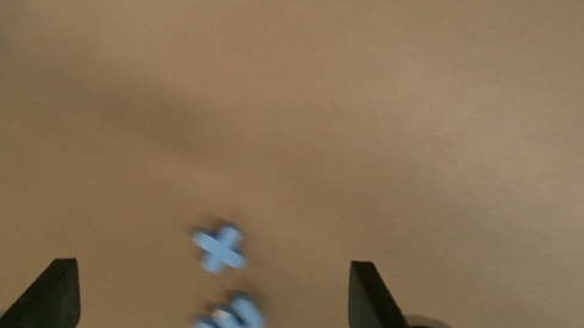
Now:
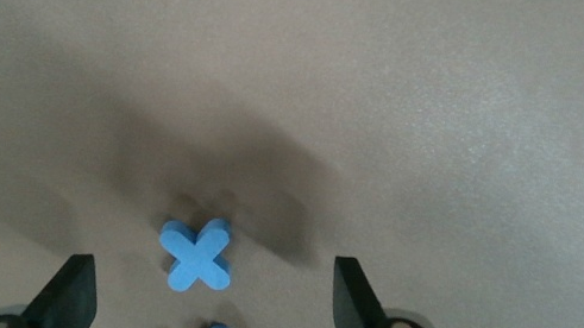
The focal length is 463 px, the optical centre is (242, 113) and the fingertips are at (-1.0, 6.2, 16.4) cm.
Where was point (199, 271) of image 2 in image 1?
[223, 258]
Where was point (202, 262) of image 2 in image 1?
[224, 251]
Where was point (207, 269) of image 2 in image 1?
[228, 256]
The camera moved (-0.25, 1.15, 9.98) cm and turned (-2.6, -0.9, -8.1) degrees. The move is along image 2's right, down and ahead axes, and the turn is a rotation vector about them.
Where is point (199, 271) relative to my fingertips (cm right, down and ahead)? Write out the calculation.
Same point in image 1: (223, 258)
Lens distortion: small
With the camera's turn undone = (223, 258) rotated by (2.6, 0.9, 8.1) degrees = (212, 232)
Parallax in y = 232 - 271 = -39 px
Pixels from centre = 232 - 113 = 119 px
Depth = (focal length · move down - pixels from centre · move ahead) / parallax = (463 · 1.15 - 119 · 9.98) / (-39) = (532.45 - 1187.62) / (-39) = -655.17 / (-39) = 16.8 cm
Right of the camera = (x - centre x) · depth / focal length = (199 - 242) · 16.8 / 463 = -1.6 cm
Down from the camera = (y - centre y) · depth / focal length = (271 - 113) · 16.8 / 463 = 5.7 cm
Offset = (right, down, depth) - fingertips = (-1.6, 5.7, 16.8) - (-1.0, 6.2, 16.4) = (-0.6, -0.5, 0.4) cm
Between the fingers? maybe
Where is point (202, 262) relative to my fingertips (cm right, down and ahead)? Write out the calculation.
Same point in image 1: (224, 251)
Lens distortion: small
With the camera's turn undone = (224, 251) rotated by (2.6, 0.9, 8.1) degrees = (214, 225)
Parallax in y = 225 - 262 = -37 px
Pixels from centre = 225 - 113 = 112 px
Depth = (focal length · move down - pixels from centre · move ahead) / parallax = (463 · 1.15 - 112 · 9.98) / (-37) = (532.45 - 1117.76) / (-37) = -585.31 / (-37) = 15.8 cm
Right of the camera = (x - centre x) · depth / focal length = (202 - 242) · 15.8 / 463 = -1.4 cm
Down from the camera = (y - centre y) · depth / focal length = (262 - 113) · 15.8 / 463 = 5.1 cm
Offset = (right, down, depth) - fingertips = (-1.4, 5.1, 15.8) - (-1.0, 6.2, 16.4) = (-0.4, -1.1, -0.6) cm
Between the fingers? maybe
